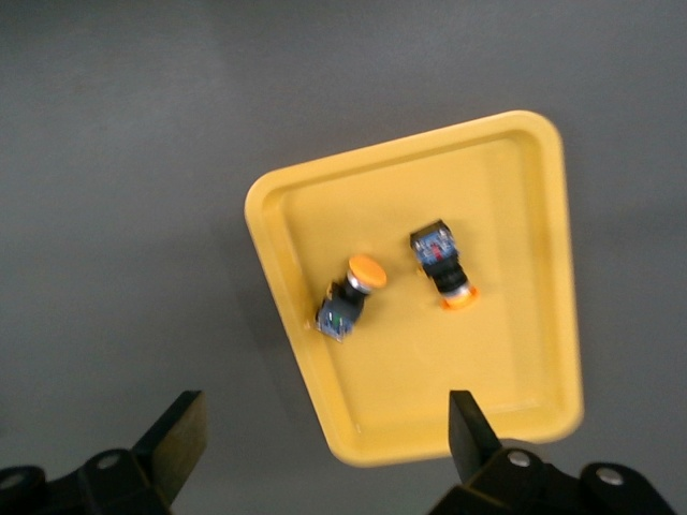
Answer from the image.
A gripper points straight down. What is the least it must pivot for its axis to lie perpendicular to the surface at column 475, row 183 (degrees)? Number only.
1

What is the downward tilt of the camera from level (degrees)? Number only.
68

